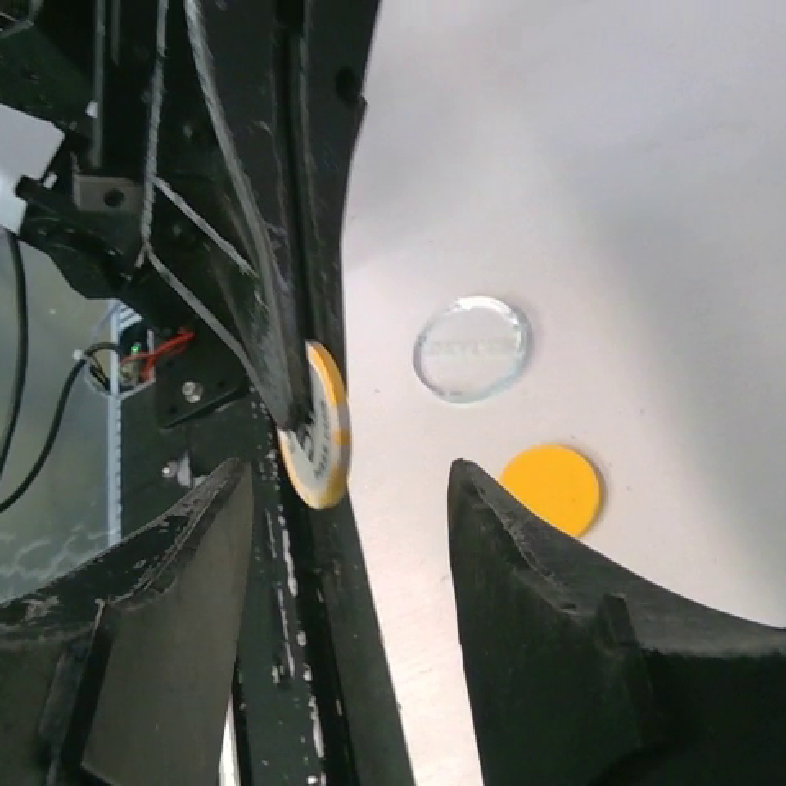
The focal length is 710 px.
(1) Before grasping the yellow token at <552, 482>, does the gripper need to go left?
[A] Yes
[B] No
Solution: B
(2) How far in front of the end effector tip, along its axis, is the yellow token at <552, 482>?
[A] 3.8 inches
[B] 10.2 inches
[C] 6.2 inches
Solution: A
